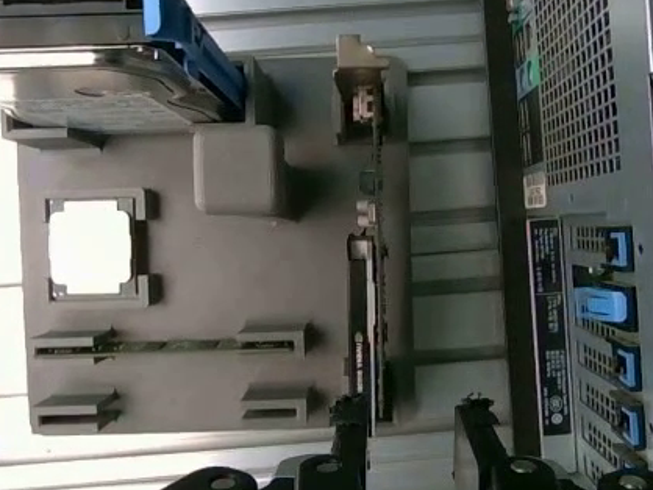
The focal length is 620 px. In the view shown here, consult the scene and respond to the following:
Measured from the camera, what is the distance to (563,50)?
25.0 cm

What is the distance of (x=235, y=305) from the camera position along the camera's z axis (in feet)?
1.146

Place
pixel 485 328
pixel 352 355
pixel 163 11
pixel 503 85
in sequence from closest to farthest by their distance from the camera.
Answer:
1. pixel 163 11
2. pixel 352 355
3. pixel 503 85
4. pixel 485 328

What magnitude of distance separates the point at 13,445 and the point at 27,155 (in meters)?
0.168

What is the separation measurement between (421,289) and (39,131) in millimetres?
214

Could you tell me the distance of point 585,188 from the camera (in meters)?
0.237

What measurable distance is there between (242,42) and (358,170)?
9.8 centimetres

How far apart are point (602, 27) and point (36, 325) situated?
0.321 m

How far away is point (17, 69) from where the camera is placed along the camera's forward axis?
8.18 inches

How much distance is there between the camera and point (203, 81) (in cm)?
25.2

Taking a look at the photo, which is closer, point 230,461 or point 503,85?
point 503,85

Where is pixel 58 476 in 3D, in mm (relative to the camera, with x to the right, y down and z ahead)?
(-155, 135, 368)

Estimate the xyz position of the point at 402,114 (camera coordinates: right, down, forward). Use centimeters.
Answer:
(4.3, -7.3, 34.2)

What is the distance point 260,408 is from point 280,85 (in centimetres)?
17.6

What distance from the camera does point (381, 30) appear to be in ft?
1.133

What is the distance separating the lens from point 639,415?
0.198 metres

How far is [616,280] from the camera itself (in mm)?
213

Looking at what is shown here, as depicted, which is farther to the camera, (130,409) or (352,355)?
(130,409)

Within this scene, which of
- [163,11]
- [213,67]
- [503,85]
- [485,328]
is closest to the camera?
[163,11]

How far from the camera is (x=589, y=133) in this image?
0.750 feet

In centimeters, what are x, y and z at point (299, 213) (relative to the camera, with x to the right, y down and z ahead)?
(-1.5, -1.8, 34.6)

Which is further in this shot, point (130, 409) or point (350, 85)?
point (130, 409)

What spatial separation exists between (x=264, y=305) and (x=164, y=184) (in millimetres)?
87
